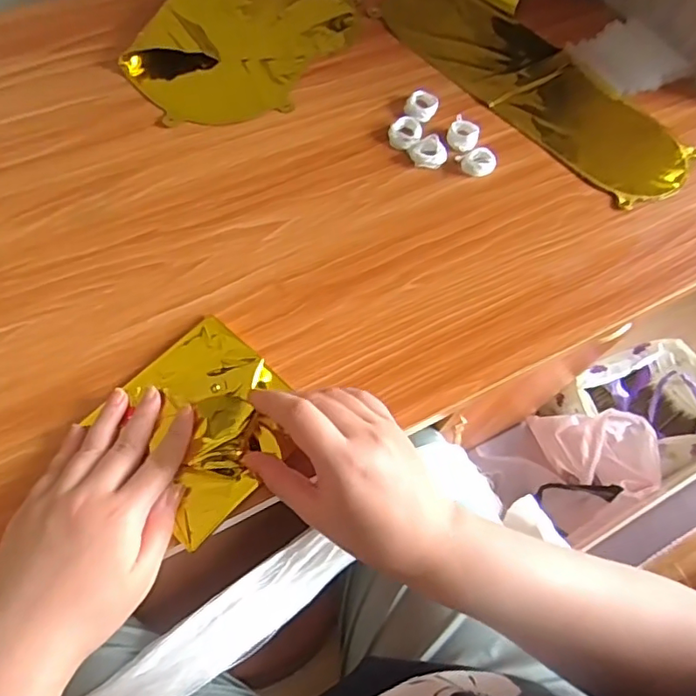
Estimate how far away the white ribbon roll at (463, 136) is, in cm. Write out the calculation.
Edges: (470, 121), (454, 151)
Real span: about 3.1 cm
Span in pixels = sqrt((470 - 454)^2 + (151 - 121)^2) = 34 px
Focal length: about 560 px
Distance = focal length * real span / span in pixels = 560 * 3.1 / 34 = 51.1 cm
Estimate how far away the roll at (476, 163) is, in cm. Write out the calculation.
Edges: (457, 159), (497, 159)
Real span: about 3.5 cm
Span in pixels = 497 - 457 = 40 px
Distance = focal length * real span / span in pixels = 560 * 3.5 / 40 = 49.0 cm
